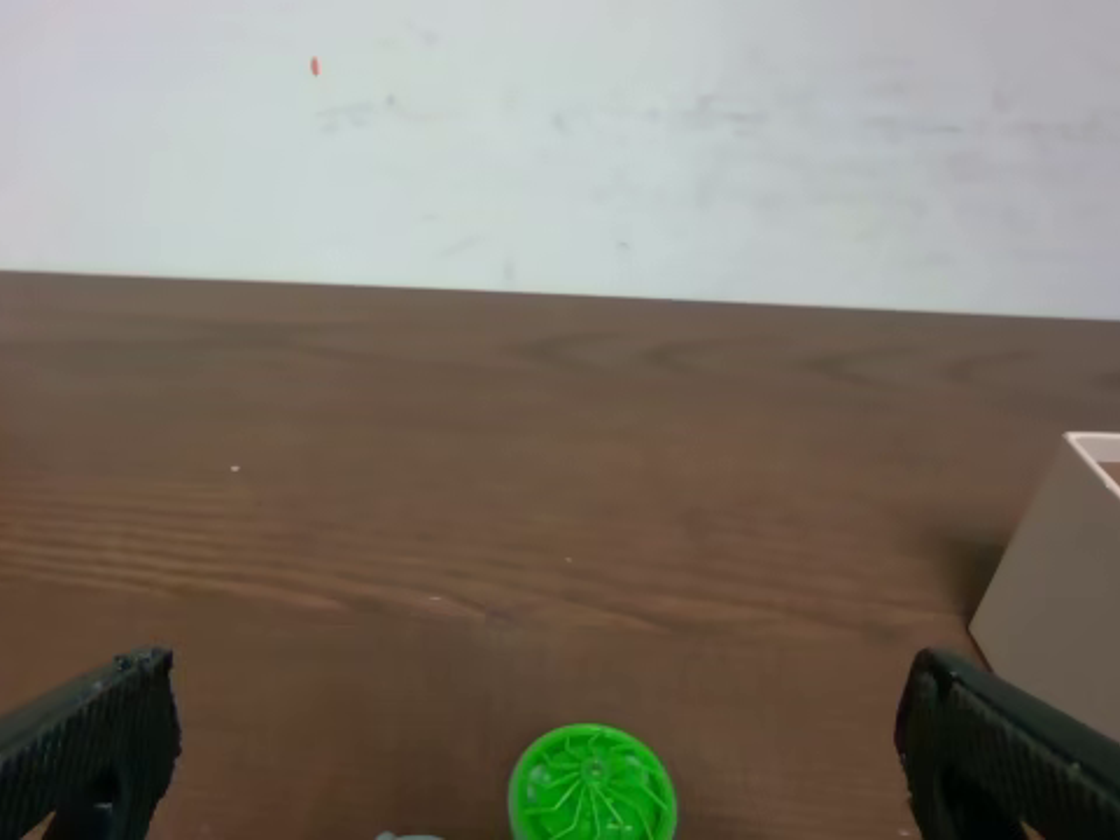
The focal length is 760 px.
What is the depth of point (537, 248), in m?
0.585
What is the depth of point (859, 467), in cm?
42.0
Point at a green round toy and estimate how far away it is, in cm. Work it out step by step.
Location: (593, 789)
Opposite edges: (512, 781), (670, 781)
Size in pixels = 670 − 512 = 158 px
Actual size ≈ 4.9 cm
Depth = focal length × actual size ÷ size in pixels = 760 × 4.9 ÷ 158 = 23.6 cm
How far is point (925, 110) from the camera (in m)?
0.514
